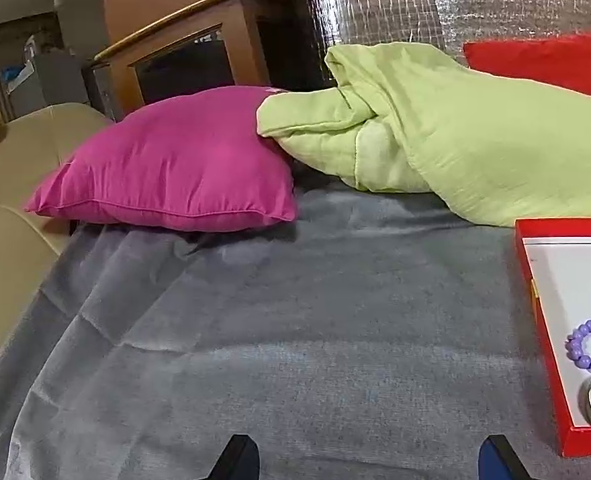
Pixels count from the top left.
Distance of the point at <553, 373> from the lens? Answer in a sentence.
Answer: It's about 0.221 m away.
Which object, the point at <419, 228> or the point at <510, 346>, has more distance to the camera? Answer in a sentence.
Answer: That's the point at <419, 228>.
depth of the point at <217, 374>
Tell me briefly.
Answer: Looks like 0.346 m.
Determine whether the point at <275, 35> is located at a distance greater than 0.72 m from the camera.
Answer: yes
